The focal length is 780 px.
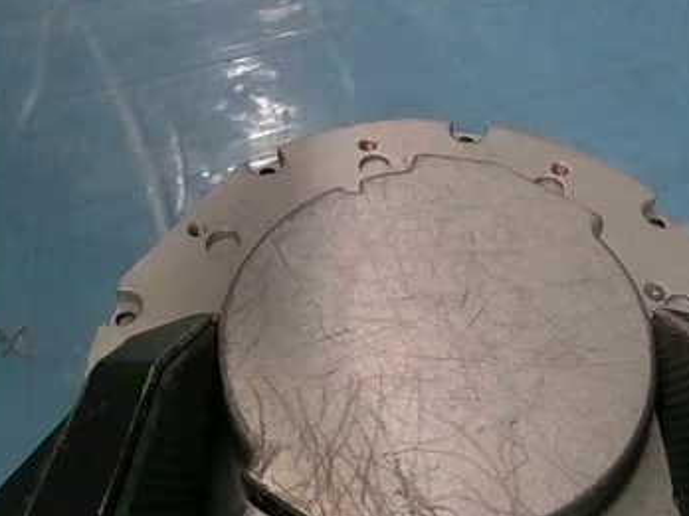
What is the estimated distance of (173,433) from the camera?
0.079 metres

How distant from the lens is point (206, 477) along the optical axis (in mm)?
91

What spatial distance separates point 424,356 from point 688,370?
3.0 centimetres

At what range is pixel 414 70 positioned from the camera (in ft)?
0.642

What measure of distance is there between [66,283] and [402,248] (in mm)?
88

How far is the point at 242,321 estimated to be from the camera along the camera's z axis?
3.92 inches

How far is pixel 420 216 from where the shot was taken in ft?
0.357

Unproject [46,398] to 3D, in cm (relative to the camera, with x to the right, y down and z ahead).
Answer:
(-5.6, 2.7, 14.6)

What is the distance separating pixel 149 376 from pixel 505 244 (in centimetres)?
5.1

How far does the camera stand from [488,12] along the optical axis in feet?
0.678

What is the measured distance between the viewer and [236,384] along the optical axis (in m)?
0.094

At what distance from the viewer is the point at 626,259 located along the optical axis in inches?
4.37

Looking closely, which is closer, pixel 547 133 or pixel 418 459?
pixel 418 459

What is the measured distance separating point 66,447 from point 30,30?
18.4cm

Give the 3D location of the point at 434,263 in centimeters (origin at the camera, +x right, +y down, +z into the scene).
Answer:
(1.2, 0.1, 10.4)

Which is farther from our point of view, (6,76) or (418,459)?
(6,76)

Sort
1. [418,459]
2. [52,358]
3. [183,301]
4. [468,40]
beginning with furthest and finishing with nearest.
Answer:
[468,40] → [52,358] → [183,301] → [418,459]

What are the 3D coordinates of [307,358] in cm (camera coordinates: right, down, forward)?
(-0.5, 1.2, 9.6)

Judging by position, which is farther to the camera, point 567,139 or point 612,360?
point 567,139

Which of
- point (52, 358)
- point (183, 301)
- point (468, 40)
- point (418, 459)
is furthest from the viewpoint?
point (468, 40)

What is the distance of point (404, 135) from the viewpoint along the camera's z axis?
128 millimetres

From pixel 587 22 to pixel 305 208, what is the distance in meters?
0.123
